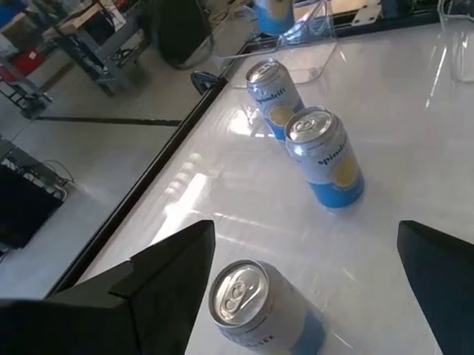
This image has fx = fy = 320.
How far does the hand have to reach forward to get level with the silver-topped can at (272, 87), in millimetres? Roughly is fine. Tell me briefly. 371 millimetres in the pointing direction.
Looking at the image, how far left or right of the fingertips is the silver-topped can at (272, 87), in millimetres? Roughly is fine. Reply in plain English. 26 millimetres to the left to line up with the silver-topped can at (272, 87).
